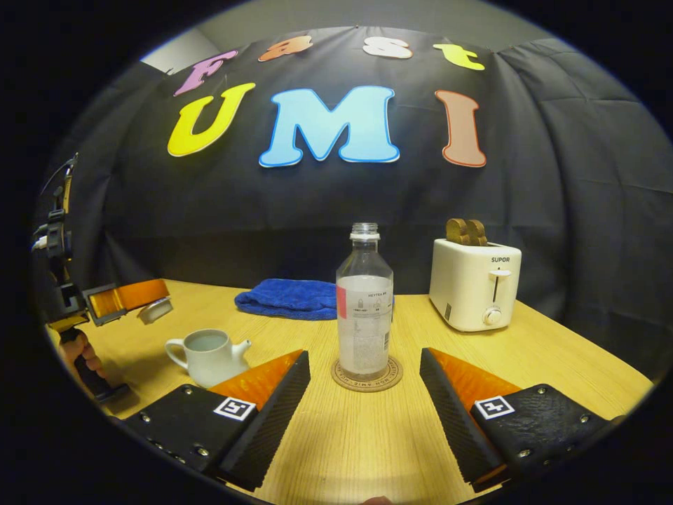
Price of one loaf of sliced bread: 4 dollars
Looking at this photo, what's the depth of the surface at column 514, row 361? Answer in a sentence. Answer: I'd say 7.9 in.
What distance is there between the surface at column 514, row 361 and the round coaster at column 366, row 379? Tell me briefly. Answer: 8.4 in or so.
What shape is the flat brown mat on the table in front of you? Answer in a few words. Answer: Round, like a disc
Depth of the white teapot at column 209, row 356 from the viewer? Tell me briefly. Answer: Roughly 7.2 in.
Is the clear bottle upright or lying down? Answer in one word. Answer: Upright
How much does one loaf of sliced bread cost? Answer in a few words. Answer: 4 dollars
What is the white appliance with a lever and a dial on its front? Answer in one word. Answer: Toaster
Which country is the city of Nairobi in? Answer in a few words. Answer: Kenya
